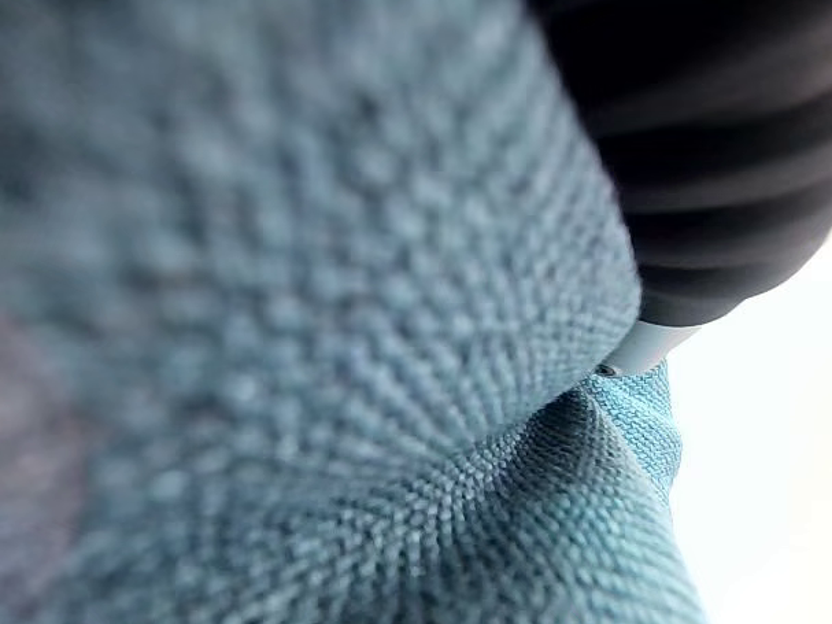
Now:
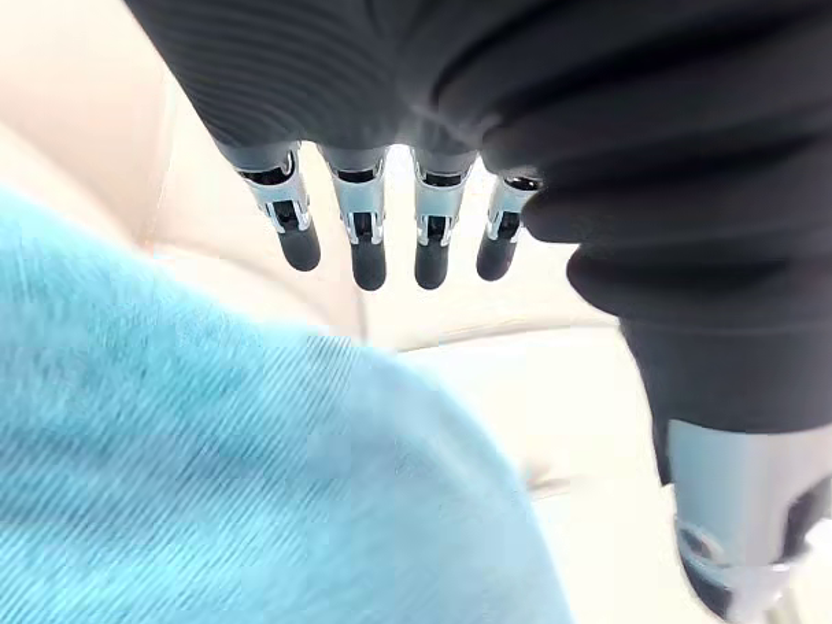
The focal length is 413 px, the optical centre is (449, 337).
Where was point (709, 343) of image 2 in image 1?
on the gripper
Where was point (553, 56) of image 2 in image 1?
on the gripper
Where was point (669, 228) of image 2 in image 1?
on the gripper
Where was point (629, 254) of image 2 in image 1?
on the gripper
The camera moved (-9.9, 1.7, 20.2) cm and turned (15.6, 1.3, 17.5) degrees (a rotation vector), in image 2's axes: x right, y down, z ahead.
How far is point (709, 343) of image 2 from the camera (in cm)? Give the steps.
Match in image 1: it moves with the camera, so can't triangulate
Estimated depth ≈ 6.2 cm
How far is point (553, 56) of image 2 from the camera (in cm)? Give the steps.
Match in image 1: it moves with the camera, so can't triangulate
Estimated depth ≈ 5.1 cm
